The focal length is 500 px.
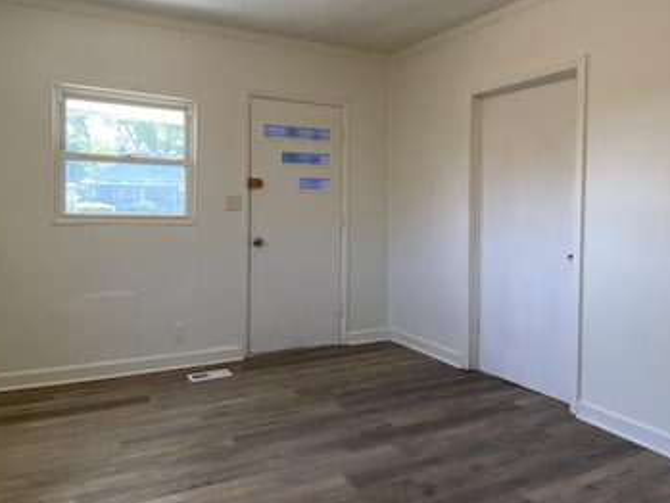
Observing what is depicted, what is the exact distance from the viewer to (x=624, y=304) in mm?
2870

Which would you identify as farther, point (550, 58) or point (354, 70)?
point (354, 70)

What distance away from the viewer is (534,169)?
11.2 feet

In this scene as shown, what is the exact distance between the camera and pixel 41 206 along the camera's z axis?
330 centimetres

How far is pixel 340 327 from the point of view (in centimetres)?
455

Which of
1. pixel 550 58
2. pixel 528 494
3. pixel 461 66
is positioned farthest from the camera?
pixel 461 66

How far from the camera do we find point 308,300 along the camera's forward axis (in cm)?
439

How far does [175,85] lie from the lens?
12.0ft

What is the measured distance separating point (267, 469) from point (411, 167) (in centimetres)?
281

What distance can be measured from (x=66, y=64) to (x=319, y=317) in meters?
2.80

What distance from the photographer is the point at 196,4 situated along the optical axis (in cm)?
332

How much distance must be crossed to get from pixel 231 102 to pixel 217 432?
2446mm

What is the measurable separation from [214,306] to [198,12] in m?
2.23

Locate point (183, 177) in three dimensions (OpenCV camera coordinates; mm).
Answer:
(-1188, -592, 3784)

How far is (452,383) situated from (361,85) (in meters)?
2.63

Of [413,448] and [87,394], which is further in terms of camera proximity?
[87,394]

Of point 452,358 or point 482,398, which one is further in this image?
point 452,358

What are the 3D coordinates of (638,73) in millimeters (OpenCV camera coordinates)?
(1636, -977, 2699)

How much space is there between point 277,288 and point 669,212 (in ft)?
9.13

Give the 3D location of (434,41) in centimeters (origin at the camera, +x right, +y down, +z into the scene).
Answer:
(81, -175, 402)

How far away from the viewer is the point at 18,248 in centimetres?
327

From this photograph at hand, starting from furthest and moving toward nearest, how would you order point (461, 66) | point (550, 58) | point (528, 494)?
point (461, 66), point (550, 58), point (528, 494)

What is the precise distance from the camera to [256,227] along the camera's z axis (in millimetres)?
4100
